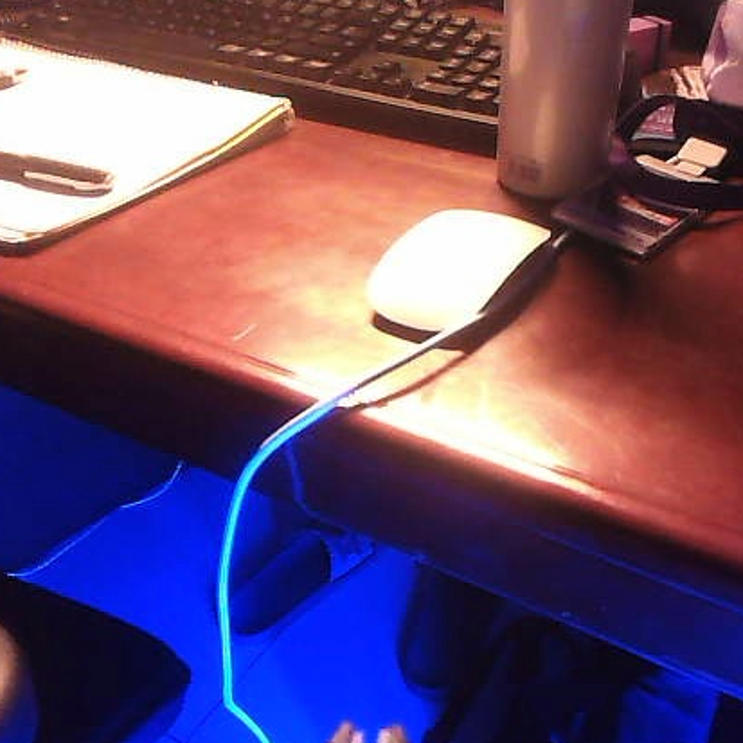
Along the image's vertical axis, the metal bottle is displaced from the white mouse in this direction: up.
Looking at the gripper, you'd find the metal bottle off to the right in this shot.
